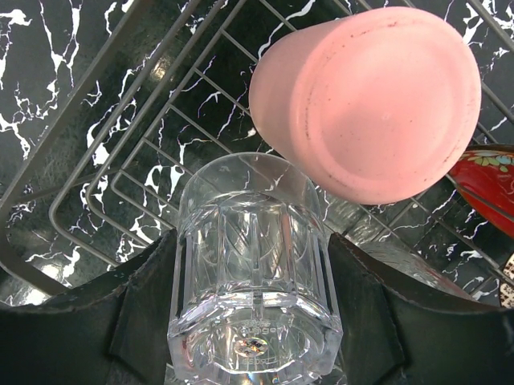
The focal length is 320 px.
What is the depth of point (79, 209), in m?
0.26
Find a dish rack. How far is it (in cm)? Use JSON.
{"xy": [120, 160], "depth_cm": 24.9}
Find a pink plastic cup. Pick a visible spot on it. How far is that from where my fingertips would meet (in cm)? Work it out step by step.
Where the fingertips would meet: pixel (256, 236), depth: about 14.9 cm
Pink plastic cup: pixel (369, 96), depth: about 9.4 cm
Ahead = object depth - fingertip depth = 9.4 - 14.9 = -5.5 cm
Right of the fingertips: about 3.5 cm
Down from the fingertips: about -4.9 cm
Total distance = sqrt(ahead^2 + right^2 + down^2) = sqrt((-5.5)^2 + 3.5^2 + (-4.9)^2) = 8.2 cm
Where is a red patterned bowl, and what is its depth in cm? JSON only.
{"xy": [490, 180], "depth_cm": 21.5}
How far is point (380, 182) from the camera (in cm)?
10.4
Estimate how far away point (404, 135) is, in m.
0.10
